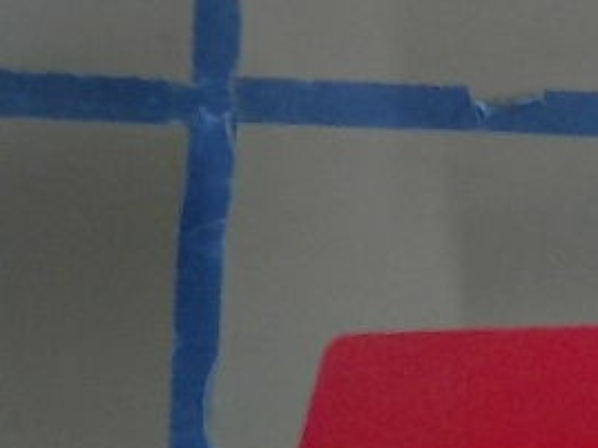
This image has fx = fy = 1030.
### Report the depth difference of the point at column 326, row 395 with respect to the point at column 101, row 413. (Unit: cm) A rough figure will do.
Approximately -9 cm.

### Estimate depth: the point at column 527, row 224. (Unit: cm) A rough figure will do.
Approximately 23 cm.

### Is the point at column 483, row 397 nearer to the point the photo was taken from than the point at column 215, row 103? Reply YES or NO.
YES.

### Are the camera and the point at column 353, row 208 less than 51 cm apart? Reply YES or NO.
YES.

